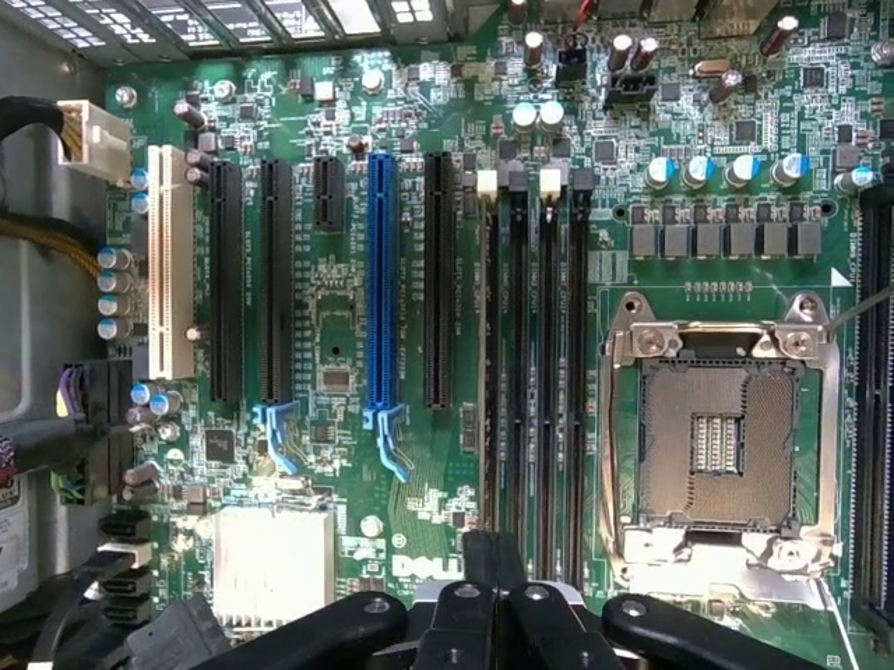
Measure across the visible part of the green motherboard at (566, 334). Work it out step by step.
Real size ≈ 23.1 cm
Edges: (192, 334), (855, 334)
Size in pixels = 855 - 192 = 663 px
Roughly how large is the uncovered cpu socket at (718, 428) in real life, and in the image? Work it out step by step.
Real size ≈ 8.8 cm
Edges: (717, 591), (720, 323)
Size in pixels = √((720 - 717)² + (591 - 323)²) = 268 px
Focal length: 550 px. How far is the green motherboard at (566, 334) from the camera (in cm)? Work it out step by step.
Depth = focal length · real size / size in pixels = 550 · 23.1 / 663 = 19.2 cm
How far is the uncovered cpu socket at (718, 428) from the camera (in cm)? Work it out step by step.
Depth = focal length · real size / size in pixels = 550 · 8.8 / 268 = 18.1 cm
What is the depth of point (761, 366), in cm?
18.2
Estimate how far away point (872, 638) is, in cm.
18.1
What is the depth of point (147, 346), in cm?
21.3
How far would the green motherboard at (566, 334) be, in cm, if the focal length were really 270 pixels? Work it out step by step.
Depth = focal length · real size / size in pixels = 270 · 23.1 / 663 = 9.4 cm
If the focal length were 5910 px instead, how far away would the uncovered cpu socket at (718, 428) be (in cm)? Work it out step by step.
Depth = focal length · real size / size in pixels = 5910 · 8.8 / 268 = 194.1 cm
